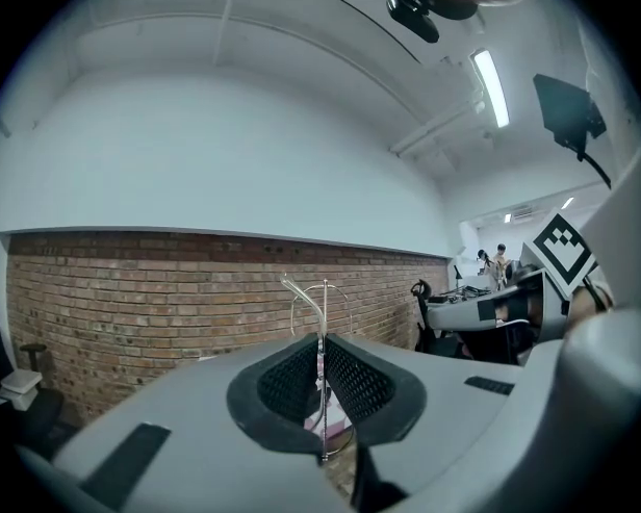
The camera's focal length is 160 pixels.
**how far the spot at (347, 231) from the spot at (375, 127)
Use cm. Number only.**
175.4

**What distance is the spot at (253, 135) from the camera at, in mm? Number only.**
839

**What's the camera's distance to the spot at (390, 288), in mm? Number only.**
1475

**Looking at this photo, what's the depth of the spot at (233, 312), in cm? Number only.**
77.5

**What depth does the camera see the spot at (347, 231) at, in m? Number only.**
1.105

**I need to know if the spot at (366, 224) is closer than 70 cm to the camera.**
nope

